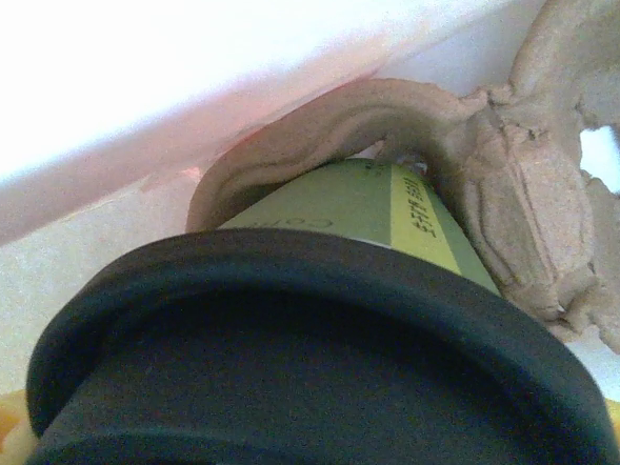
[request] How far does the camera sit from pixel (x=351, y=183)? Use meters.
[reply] around 0.103 meters
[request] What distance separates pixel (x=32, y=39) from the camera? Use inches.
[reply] around 6.2 inches
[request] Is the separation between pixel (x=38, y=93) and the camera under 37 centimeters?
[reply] yes
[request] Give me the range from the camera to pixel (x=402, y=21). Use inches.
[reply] around 5.7 inches
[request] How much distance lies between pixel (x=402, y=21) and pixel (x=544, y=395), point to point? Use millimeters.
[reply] around 130 millimeters
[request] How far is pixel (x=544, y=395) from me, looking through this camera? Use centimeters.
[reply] around 5.5 centimeters
